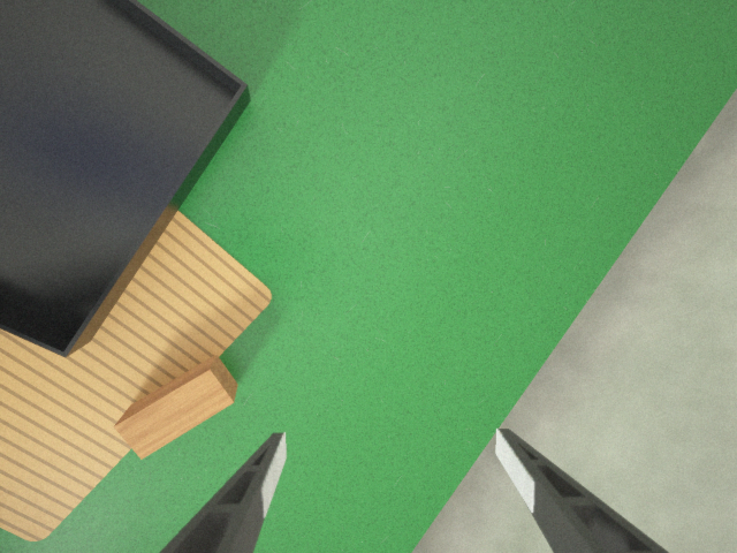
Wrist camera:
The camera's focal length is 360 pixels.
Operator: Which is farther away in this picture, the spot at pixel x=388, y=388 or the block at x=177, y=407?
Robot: spot at pixel x=388, y=388
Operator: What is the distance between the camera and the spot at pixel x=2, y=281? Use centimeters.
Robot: 24.5
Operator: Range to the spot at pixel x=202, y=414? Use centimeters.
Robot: 26.3
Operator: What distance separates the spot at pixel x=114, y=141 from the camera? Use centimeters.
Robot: 24.9
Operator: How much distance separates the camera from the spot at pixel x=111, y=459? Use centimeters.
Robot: 28.1
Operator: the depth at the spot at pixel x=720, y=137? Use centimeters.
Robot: 42.0
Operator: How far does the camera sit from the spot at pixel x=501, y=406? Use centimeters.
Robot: 36.7
